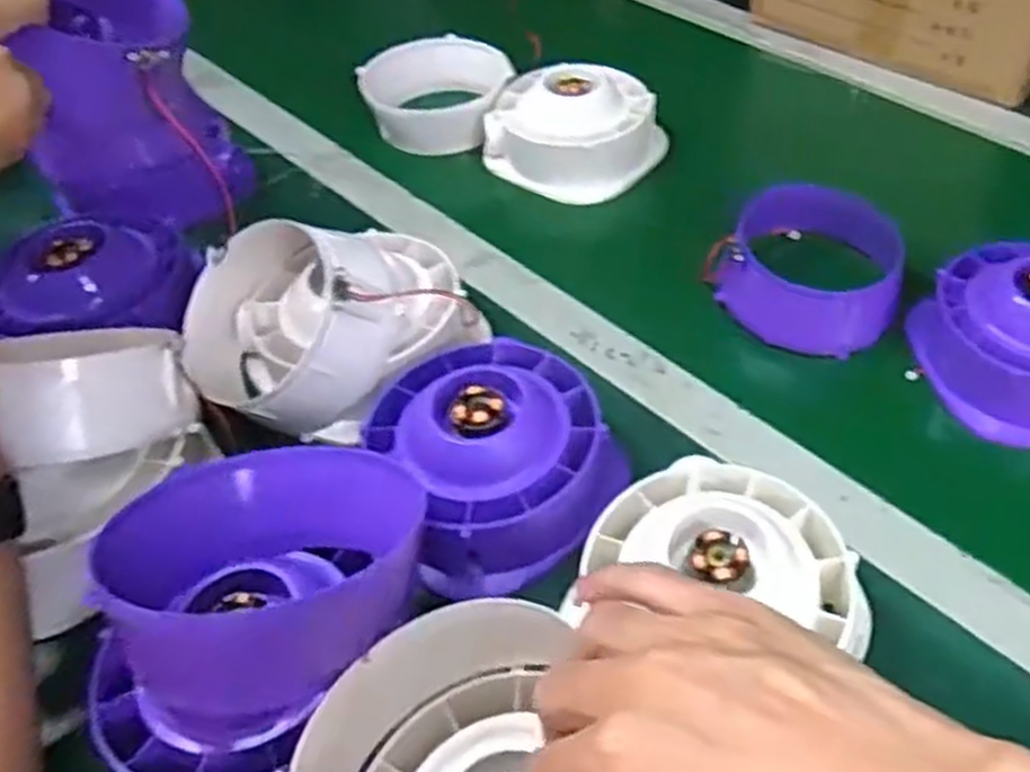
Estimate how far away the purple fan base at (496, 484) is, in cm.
50.6
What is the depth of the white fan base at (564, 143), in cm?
77.2
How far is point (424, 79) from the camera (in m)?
0.773
